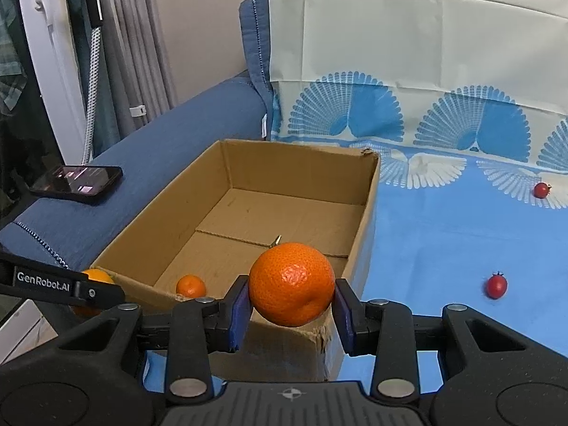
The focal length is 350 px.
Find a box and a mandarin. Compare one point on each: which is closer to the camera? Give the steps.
Box: pixel (242, 196), depth ≈ 64.0 cm
Mandarin: pixel (292, 279), depth ≈ 12.5 cm
Comparison: 12.5 < 64.0
Closer: mandarin
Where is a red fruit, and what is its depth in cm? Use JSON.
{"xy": [497, 285], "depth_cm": 41.9}
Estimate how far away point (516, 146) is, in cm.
66.7
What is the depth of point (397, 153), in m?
0.759
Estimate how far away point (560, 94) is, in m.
0.581
